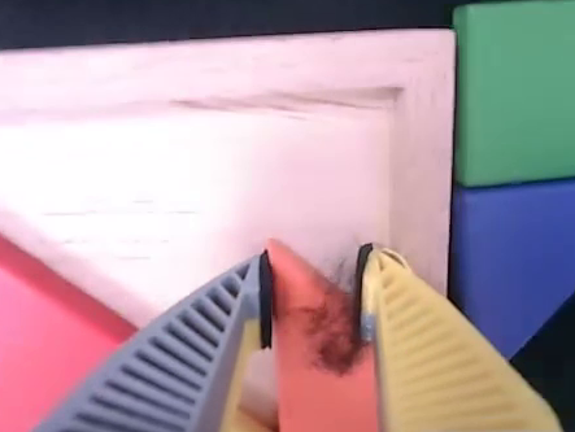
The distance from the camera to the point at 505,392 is 3.5 in.
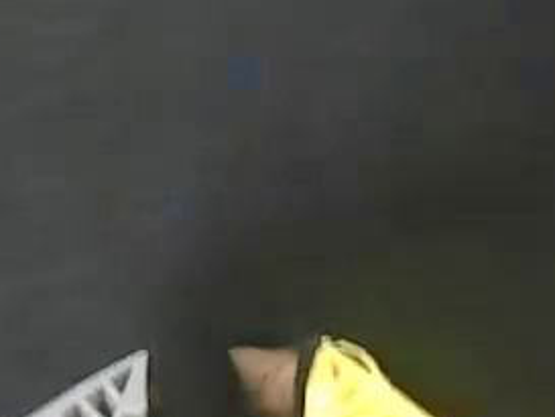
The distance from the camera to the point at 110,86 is 5.1 in.
